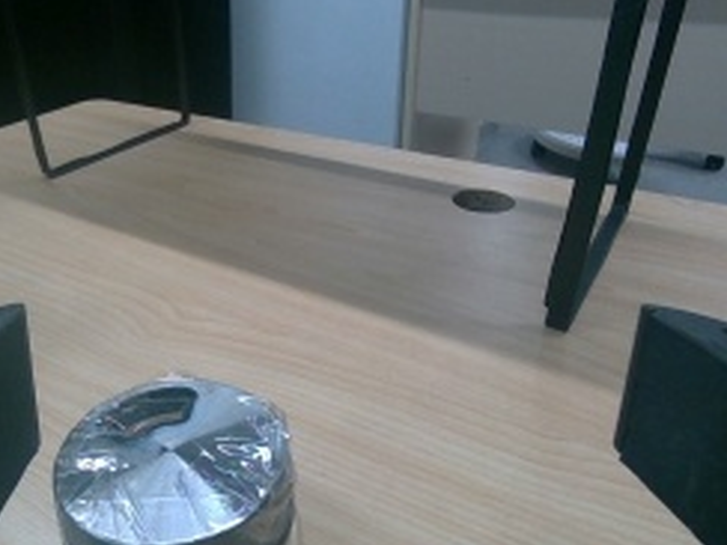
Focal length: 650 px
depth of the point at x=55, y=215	60.4 centimeters
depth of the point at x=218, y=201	64.2 centimeters
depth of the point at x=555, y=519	31.4 centimeters
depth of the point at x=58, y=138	82.7 centimeters
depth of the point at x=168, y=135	83.7 centimeters
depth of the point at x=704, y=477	8.9 centimeters
